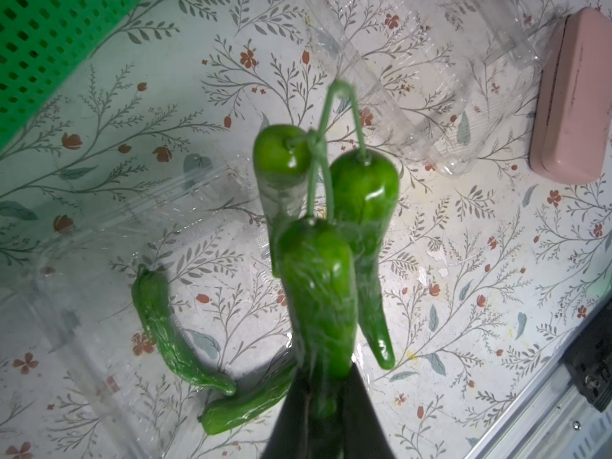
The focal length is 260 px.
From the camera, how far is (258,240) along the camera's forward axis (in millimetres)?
210

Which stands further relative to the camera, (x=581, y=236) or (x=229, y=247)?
(x=581, y=236)

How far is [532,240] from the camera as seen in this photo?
0.262 m

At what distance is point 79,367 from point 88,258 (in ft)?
0.229

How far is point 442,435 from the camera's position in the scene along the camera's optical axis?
0.241 meters

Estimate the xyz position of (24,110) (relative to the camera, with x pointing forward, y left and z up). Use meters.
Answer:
(0.167, 0.168, 0.067)

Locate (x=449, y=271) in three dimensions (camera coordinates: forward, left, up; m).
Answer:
(0.243, -0.141, -0.039)

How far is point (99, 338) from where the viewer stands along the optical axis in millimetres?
190

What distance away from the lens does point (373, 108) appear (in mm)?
229

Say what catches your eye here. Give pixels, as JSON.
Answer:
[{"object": "clear open container", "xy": [77, 254]}]

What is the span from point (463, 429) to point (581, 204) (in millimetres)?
272

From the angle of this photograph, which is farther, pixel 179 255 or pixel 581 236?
pixel 581 236

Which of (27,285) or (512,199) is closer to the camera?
(27,285)

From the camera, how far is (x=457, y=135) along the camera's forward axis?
0.245 meters

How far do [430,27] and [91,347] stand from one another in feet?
1.237

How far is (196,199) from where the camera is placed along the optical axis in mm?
201

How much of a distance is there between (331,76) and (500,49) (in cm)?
19.3

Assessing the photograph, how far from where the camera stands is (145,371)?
19.6cm
